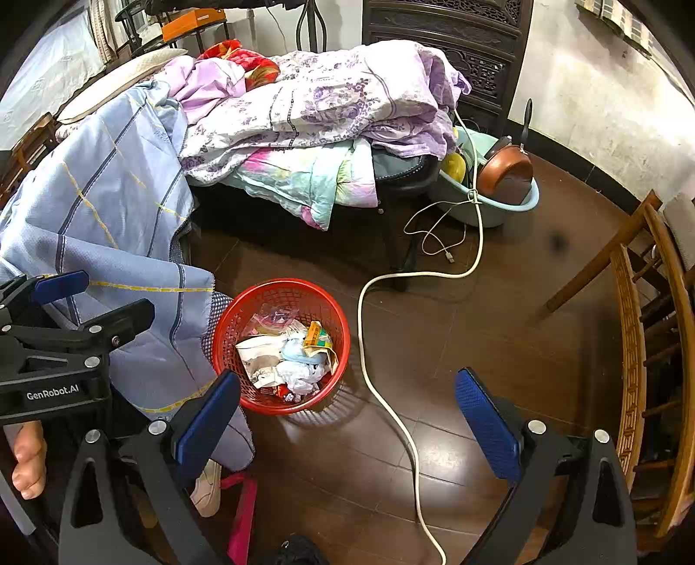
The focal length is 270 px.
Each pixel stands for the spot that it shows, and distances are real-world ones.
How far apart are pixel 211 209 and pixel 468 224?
775mm

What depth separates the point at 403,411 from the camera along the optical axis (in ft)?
1.570

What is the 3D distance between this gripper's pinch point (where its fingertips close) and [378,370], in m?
0.409

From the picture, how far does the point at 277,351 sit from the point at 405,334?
270mm

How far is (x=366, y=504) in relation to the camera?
0.396 meters

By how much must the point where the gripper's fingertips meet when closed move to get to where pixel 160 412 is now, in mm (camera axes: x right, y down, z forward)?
(-182, 75, 62)

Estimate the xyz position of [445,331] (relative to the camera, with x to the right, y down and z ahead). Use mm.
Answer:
(210, 77, 553)

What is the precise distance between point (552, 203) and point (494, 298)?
59.9 centimetres

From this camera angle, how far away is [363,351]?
0.535 meters

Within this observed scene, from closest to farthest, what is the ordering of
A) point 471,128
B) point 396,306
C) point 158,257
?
point 158,257
point 396,306
point 471,128

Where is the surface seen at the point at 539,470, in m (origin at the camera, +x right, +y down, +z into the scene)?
(0.050, 0.046, 0.045)

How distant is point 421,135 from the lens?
327mm

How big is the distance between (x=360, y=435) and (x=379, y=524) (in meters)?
0.201

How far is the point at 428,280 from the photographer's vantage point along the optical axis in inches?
24.08

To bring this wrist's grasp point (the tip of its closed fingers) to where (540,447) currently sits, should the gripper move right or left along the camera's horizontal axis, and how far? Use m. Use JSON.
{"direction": "right", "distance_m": 0.055}

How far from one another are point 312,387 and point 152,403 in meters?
0.248

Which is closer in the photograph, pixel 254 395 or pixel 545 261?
pixel 254 395

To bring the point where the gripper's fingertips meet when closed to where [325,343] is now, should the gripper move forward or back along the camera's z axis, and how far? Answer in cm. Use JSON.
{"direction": "forward", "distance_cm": 27.9}

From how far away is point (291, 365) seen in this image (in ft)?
1.297

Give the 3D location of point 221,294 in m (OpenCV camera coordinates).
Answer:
(-0.197, -0.002, 0.379)

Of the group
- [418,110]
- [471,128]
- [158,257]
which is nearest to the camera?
[418,110]

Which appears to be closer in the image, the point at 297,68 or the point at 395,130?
the point at 395,130

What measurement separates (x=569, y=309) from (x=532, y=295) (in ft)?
0.469

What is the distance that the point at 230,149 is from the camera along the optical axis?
37.5 centimetres

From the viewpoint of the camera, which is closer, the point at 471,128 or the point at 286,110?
the point at 286,110

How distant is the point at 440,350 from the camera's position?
53.3cm

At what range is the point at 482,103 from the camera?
693mm
